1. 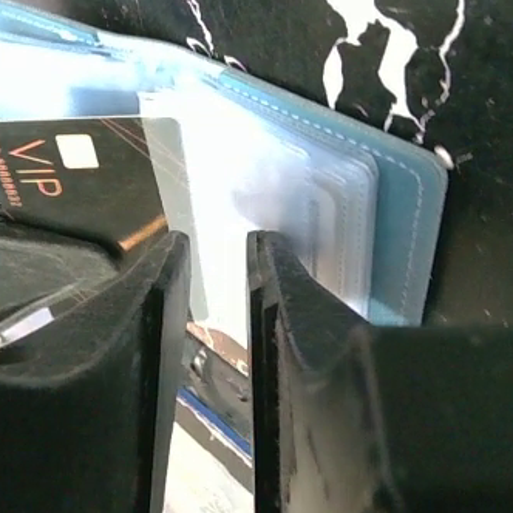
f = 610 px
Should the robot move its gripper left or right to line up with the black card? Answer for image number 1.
left

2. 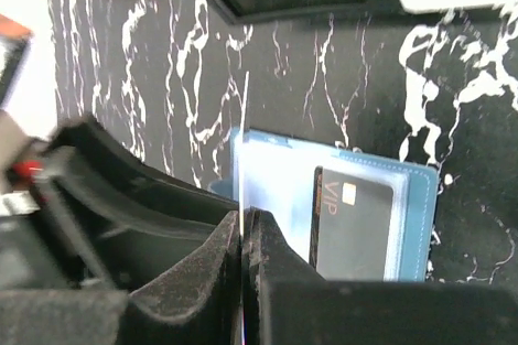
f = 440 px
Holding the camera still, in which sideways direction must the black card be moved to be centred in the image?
left

